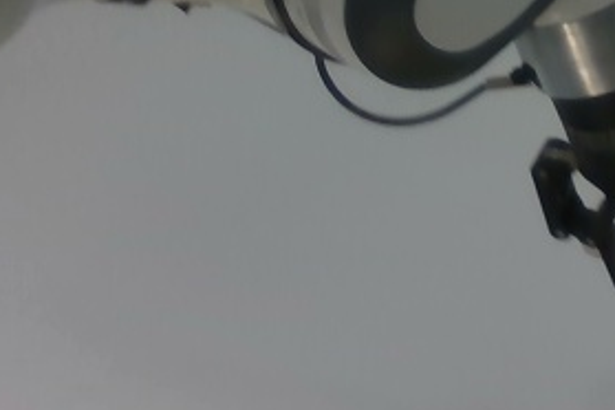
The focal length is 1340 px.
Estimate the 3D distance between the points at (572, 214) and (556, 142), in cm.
4.9
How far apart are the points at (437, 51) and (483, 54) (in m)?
0.028
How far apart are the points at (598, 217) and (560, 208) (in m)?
0.026
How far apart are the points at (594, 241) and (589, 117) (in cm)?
12.1
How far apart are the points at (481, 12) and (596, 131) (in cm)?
13.1
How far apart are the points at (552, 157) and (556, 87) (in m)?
0.097
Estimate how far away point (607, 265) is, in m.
0.804
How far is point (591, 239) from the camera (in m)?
0.793
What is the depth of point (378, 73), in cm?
61.7
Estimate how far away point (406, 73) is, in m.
0.615
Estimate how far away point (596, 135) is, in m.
0.710
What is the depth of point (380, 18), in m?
0.597
